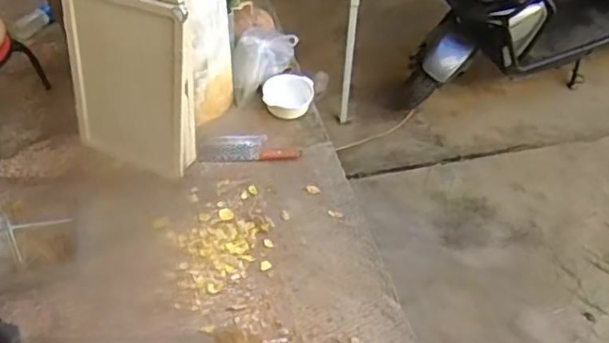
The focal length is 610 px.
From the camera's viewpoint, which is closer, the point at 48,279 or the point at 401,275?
the point at 48,279

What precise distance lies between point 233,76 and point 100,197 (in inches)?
22.09

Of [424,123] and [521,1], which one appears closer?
[521,1]

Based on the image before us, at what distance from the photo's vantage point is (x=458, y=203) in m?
2.524

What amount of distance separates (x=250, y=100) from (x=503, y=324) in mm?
1171

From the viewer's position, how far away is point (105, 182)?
73.12 inches

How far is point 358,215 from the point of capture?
67.82 inches

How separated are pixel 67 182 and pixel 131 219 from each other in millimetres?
254

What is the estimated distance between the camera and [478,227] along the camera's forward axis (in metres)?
2.400

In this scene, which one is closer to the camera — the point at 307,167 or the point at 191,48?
the point at 191,48

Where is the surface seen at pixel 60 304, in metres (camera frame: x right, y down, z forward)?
(-0.617, 0.337, 1.539)

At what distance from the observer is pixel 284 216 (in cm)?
172.6

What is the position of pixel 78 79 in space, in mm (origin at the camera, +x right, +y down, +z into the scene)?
(-632, -256, 1682)

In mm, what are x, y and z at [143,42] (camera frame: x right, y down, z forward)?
(-411, -327, 1536)

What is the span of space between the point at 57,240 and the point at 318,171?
766 mm

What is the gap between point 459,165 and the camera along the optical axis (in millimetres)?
2606

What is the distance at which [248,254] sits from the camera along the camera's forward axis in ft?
5.347

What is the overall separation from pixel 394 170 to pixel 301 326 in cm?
124.1

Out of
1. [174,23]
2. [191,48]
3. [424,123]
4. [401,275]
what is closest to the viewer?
[174,23]

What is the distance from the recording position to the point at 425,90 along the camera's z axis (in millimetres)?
2551

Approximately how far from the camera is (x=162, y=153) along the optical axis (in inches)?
67.17

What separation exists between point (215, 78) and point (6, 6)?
1.198 meters

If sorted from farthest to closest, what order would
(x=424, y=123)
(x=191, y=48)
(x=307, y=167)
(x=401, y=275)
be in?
(x=424, y=123)
(x=401, y=275)
(x=307, y=167)
(x=191, y=48)
